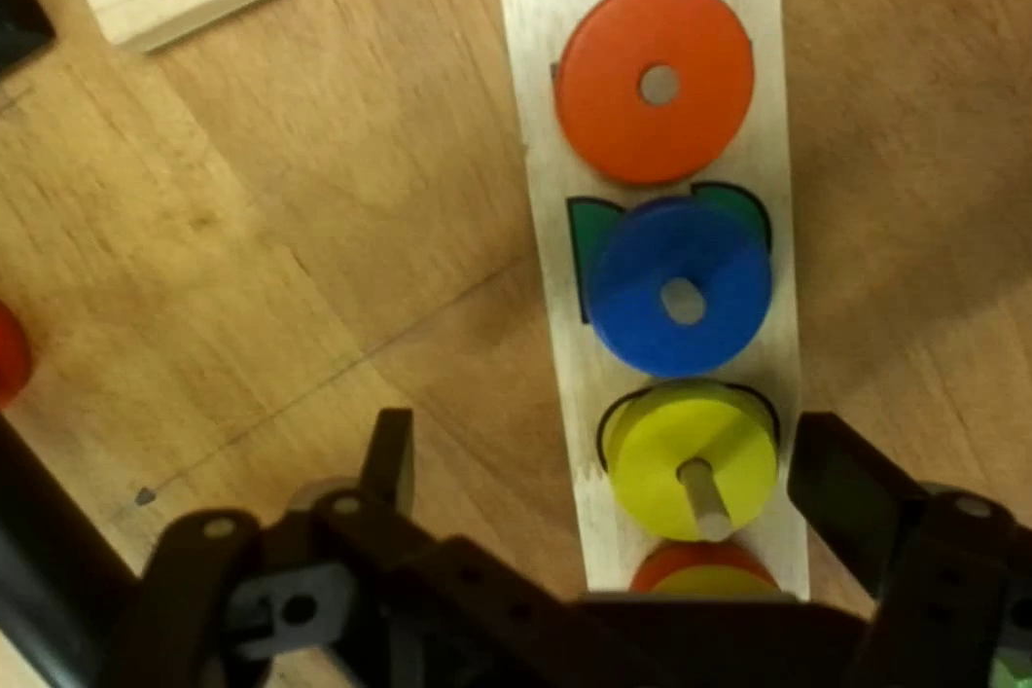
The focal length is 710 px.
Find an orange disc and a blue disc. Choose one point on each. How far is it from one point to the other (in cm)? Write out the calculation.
Orange disc: pixel (615, 125), depth ~ 15.4 cm
Blue disc: pixel (678, 289), depth ~ 16.1 cm
Gap in the image plane ~ 3.8 cm
Depth gap = 16.1 - 15.4 = 0.7 cm
Straight-line distance = sqrt(gap in the image plane**2 + depth gap**2) = sqrt(3.8**2 + 0.7**2) = 3.9 cm
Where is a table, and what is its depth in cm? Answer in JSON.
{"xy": [284, 308], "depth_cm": 18.6}
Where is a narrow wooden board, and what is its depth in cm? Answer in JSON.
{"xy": [615, 557], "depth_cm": 19.8}
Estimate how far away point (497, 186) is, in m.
0.171
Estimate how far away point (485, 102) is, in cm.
16.5
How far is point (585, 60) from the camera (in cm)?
15.0
